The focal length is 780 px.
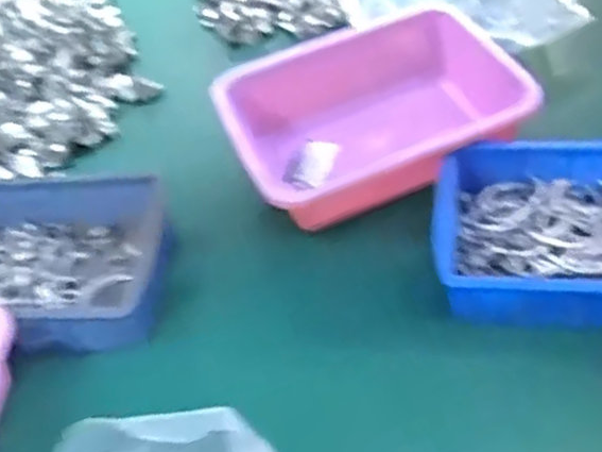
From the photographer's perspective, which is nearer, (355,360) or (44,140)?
(355,360)

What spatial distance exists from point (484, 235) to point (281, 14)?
45.8cm

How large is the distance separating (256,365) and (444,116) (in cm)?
34.6

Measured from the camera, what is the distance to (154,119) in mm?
969

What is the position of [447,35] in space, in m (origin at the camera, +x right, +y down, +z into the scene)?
(0.169, -0.220, 0.888)

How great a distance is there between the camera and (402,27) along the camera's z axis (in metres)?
0.830

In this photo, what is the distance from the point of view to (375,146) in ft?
2.839

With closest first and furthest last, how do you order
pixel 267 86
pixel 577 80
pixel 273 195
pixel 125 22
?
pixel 273 195 < pixel 267 86 < pixel 577 80 < pixel 125 22

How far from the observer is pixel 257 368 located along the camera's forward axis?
850mm

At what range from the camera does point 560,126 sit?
93.5 centimetres

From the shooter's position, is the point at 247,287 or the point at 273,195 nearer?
the point at 273,195

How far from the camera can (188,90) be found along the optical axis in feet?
3.250

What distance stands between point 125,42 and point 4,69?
169 mm

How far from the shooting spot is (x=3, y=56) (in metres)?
0.943

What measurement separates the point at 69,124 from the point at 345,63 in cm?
32.8

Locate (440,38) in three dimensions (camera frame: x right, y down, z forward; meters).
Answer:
(0.160, -0.215, 0.885)

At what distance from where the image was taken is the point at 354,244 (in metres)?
0.865

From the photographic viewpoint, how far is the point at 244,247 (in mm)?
898

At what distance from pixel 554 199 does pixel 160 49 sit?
566 millimetres

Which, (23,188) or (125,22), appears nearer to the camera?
(23,188)

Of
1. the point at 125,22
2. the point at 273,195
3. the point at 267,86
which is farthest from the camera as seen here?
the point at 125,22

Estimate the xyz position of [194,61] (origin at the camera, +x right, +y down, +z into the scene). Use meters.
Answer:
(-0.137, -0.213, 1.017)

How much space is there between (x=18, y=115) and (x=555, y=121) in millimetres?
641
